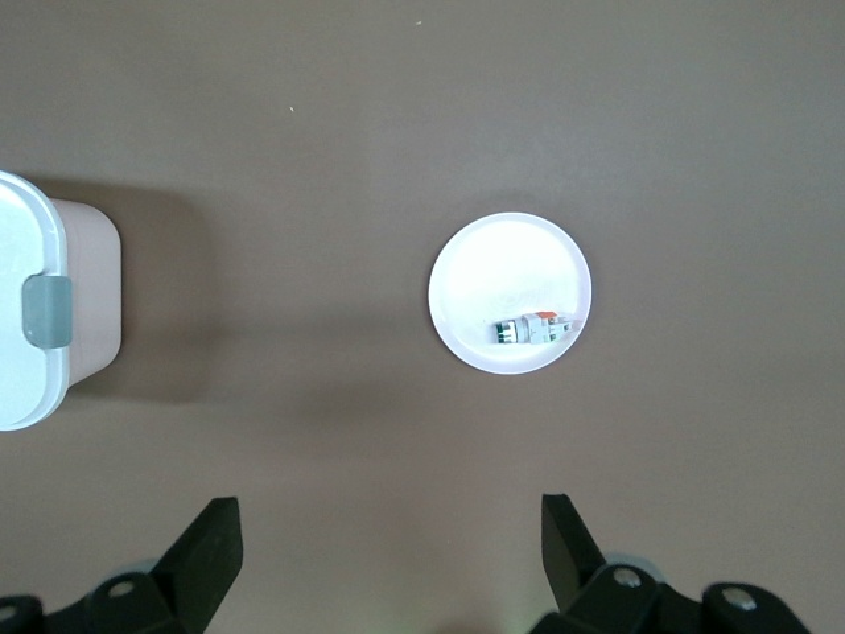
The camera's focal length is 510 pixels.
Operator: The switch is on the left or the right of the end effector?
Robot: Should be right.
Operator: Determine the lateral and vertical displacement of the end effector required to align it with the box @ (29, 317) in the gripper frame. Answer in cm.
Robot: It's 33.3 cm left and 2.8 cm up.
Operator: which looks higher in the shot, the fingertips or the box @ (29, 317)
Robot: The box @ (29, 317) is higher in the shot.
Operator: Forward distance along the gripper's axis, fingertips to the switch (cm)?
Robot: 40.5 cm ahead.
